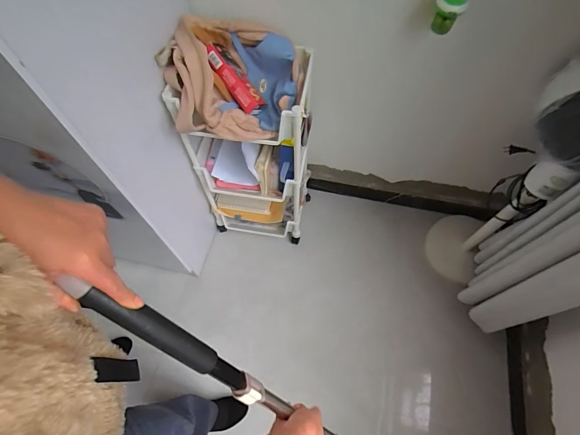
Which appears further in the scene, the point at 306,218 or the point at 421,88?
the point at 306,218

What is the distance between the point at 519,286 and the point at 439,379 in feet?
1.850

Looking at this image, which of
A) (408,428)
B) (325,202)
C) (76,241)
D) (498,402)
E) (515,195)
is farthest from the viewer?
(408,428)

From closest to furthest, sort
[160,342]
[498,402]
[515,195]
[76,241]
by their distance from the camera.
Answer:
[76,241] < [160,342] < [515,195] < [498,402]

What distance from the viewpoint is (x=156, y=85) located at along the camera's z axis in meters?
0.788

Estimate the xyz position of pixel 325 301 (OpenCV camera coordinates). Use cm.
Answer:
(13.5, 32.5, 135.2)

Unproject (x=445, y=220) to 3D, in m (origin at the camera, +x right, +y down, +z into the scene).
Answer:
(0.615, 0.014, 1.403)

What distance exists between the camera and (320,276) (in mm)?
1393

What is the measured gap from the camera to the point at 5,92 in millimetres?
517

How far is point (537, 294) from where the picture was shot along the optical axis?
89.6 centimetres

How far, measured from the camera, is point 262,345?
1210mm

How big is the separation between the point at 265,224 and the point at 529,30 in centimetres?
95.6

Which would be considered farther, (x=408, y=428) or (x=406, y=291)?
(x=408, y=428)

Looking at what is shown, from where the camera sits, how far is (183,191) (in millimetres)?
1043

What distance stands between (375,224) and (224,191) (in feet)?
2.246

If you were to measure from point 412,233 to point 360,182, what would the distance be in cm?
30.0

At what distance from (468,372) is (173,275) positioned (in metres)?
1.130

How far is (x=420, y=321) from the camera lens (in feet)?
4.527

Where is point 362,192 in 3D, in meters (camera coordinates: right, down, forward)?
(0.300, -0.105, 1.458)

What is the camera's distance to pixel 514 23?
0.816 metres

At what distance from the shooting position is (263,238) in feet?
4.574

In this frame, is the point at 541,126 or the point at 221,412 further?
the point at 221,412

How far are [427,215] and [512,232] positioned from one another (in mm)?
373
